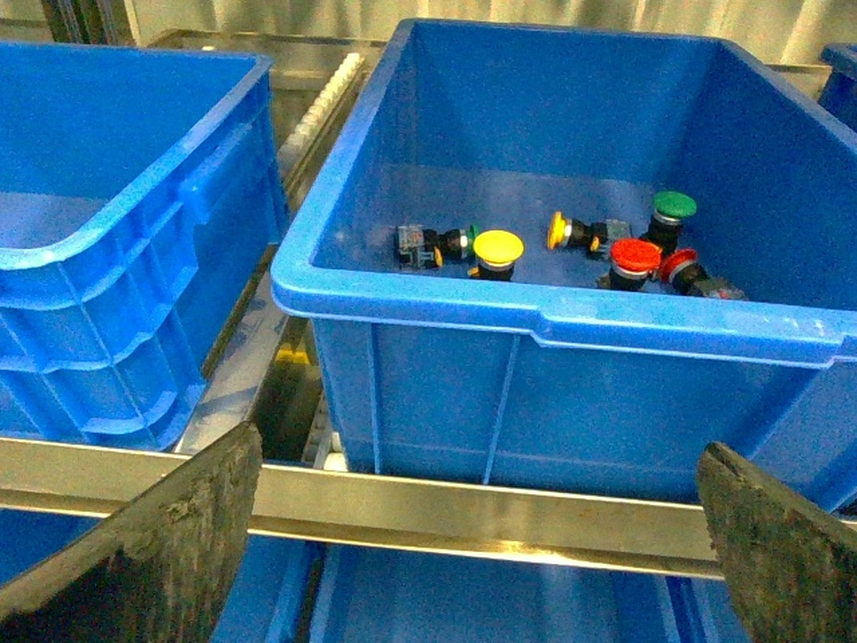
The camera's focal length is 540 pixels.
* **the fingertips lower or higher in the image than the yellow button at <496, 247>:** lower
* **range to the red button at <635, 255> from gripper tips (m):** 0.42
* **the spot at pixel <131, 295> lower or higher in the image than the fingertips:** higher
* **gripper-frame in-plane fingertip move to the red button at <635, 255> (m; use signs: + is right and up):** 0.18, -0.11
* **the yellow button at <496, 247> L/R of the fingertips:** right
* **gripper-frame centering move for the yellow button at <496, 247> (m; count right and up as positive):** 0.05, -0.10
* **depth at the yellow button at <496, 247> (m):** 0.45
